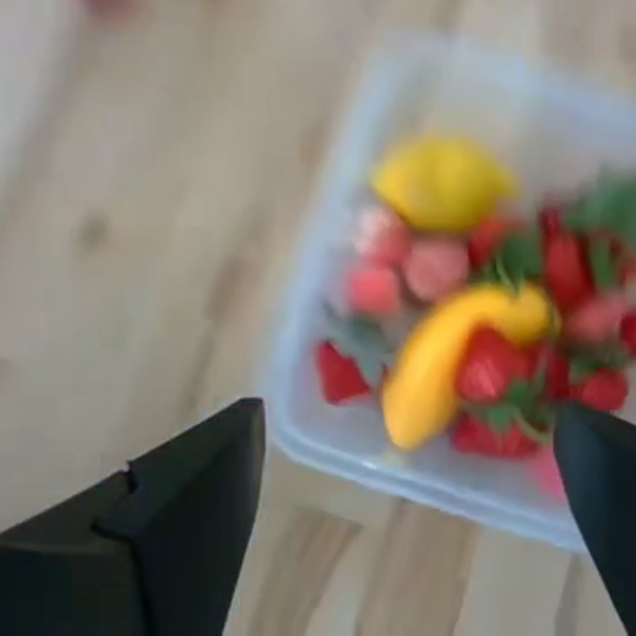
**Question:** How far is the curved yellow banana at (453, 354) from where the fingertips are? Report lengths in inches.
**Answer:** 4.9 in.

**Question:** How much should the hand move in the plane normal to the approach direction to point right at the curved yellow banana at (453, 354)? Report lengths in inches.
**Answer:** Right by 1.1 in; down by 1.4 in.

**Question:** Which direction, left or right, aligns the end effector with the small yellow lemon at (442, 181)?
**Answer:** Right.

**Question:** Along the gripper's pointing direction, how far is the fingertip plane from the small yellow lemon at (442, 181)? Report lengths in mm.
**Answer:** 156 mm.

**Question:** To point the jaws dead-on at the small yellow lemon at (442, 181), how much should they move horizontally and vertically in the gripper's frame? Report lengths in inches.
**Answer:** Right by 1.0 in; up by 1.1 in.

